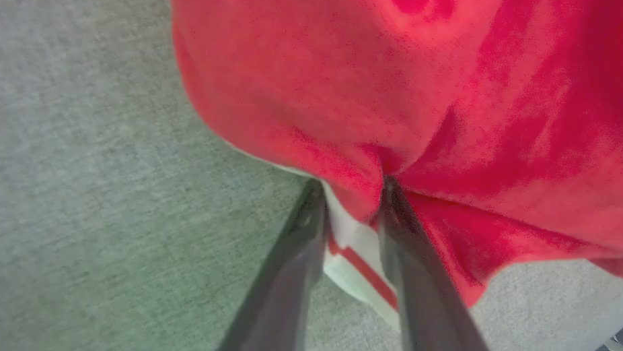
Guess how far the spot at pixel x=100, y=55 is from the lens. Report lengths in millimeters. A rough figure will do. Say it as you would aloud.

Eighty-one millimetres.

How far away from the viewer does the spot at pixel x=176, y=79 sit? Report lengths in millimeters. A rough figure will do. Say it as you would aloud.

Eighty-six millimetres.

Tell me which of the spot at pixel x=533, y=271 and the spot at pixel x=69, y=275 is more distant from the lens.

The spot at pixel x=533, y=271.

Give me the depth of the spot at pixel x=186, y=204. Report lengths in millimeters. A rough figure will do. Say it as you would aloud.

Ninety-four millimetres.

How far from the camera would you say the spot at pixel x=219, y=188 is? Report lengths in millimeters. A rough figure will do. Say it as you would aloud.

Ninety-five millimetres.

How far from the camera would you say the spot at pixel x=31, y=53 is? Report lengths in millimeters. A rough figure will do. Say it as you would aloud.

Seventy-eight millimetres.

